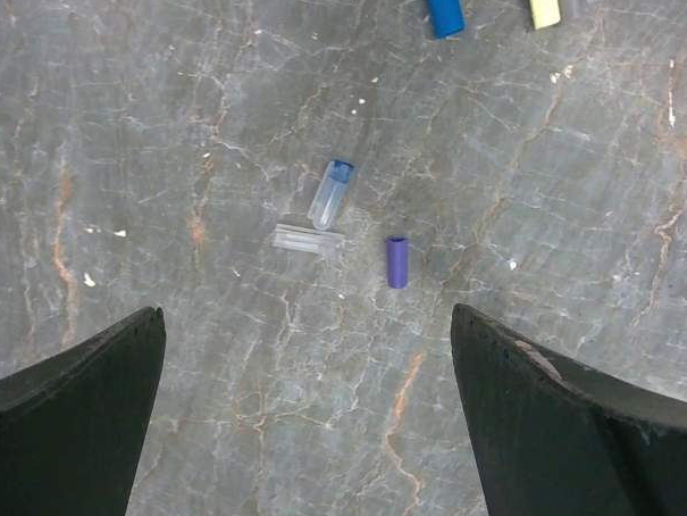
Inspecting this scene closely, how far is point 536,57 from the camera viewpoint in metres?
0.267

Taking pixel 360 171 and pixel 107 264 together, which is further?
pixel 107 264

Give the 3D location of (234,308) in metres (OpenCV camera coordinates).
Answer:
(-0.075, 0.035, 0.333)

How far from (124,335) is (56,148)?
264 mm

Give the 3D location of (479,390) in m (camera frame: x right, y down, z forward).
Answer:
(0.034, 0.033, 0.125)

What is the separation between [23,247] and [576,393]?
1.235ft

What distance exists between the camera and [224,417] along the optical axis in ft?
1.185

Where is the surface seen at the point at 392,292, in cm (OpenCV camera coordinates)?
(3.0, 2.2, 31.6)

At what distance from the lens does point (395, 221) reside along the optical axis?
0.302 m

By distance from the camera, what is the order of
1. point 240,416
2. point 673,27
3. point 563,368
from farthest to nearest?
point 240,416 → point 673,27 → point 563,368

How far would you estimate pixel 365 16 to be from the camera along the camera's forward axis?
271mm

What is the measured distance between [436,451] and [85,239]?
287 millimetres

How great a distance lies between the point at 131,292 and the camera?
0.341 metres

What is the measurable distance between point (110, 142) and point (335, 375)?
0.709ft

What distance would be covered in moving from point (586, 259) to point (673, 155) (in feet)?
0.230

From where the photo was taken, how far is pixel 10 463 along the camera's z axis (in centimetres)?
7.0

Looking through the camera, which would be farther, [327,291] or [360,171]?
[327,291]

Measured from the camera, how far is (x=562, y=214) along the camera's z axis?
28.9 centimetres

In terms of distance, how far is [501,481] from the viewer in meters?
0.112

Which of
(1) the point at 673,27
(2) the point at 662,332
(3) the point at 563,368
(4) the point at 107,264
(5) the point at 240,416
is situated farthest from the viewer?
(5) the point at 240,416

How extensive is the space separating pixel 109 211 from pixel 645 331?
34.8cm

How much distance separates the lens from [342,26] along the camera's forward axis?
0.898ft
